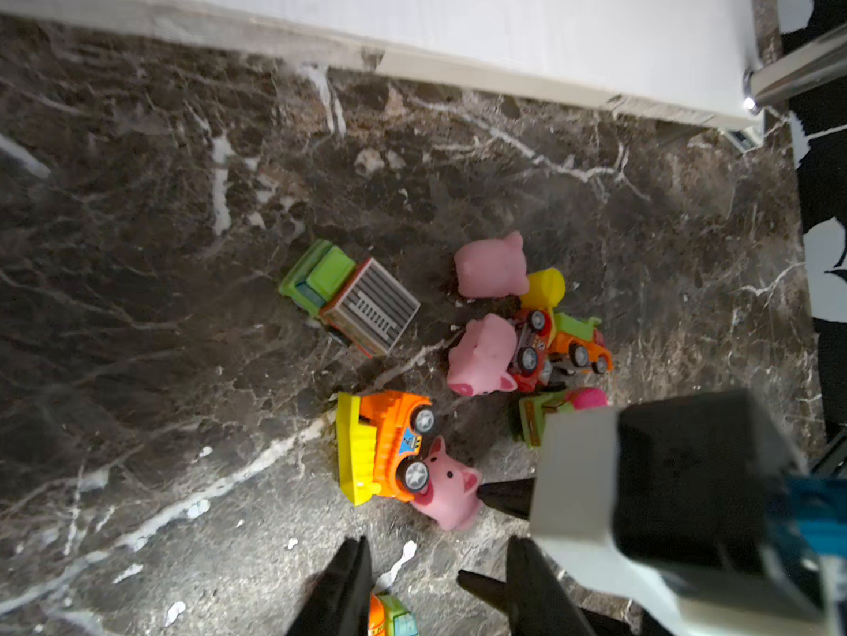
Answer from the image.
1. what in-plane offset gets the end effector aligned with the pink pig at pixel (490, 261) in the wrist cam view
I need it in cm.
right: 2.7 cm, up: 2.7 cm
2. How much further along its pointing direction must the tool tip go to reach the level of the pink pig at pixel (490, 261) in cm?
approximately 13.9 cm
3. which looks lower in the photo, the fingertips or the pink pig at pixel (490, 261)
the fingertips
